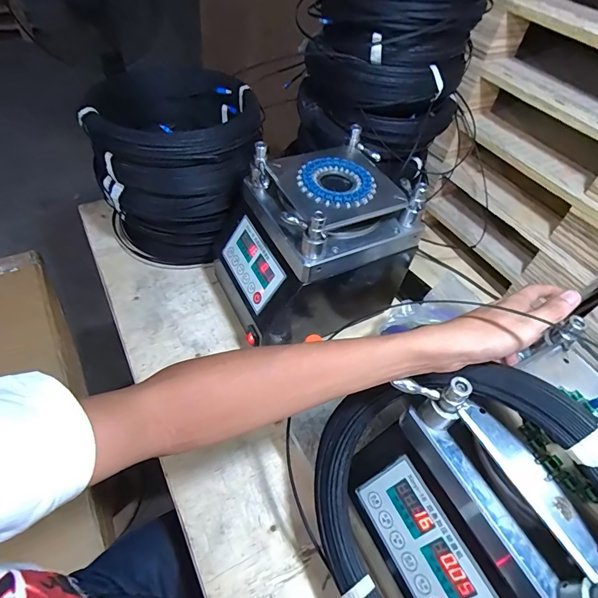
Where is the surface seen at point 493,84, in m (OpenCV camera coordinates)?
(0.454, -0.501, 0.901)

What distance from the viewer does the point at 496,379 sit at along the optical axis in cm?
35.4

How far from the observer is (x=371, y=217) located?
0.56 m

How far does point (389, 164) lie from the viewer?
0.88m

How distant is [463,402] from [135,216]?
65.5 cm

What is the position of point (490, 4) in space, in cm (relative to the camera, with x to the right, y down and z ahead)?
(36.1, -55.5, 72.7)

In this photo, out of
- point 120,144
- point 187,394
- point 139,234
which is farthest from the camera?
point 139,234

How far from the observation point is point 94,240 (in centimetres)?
83.7

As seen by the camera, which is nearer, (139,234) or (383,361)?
(383,361)

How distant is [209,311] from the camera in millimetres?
744

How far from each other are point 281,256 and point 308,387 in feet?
0.92

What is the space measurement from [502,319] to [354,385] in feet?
0.48

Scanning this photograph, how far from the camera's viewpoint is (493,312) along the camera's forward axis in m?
0.36

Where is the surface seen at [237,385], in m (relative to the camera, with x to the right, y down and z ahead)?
(-0.053, 0.075, 0.335)

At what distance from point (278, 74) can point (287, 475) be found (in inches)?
44.16

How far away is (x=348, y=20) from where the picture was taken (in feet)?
2.37

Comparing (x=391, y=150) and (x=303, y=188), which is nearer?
(x=303, y=188)

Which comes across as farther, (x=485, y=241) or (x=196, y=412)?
(x=485, y=241)

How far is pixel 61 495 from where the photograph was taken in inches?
9.89

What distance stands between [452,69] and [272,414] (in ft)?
2.52

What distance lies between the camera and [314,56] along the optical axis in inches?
31.11

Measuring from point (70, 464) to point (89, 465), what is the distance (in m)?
0.01

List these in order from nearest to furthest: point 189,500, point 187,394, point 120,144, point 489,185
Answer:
point 187,394
point 189,500
point 120,144
point 489,185
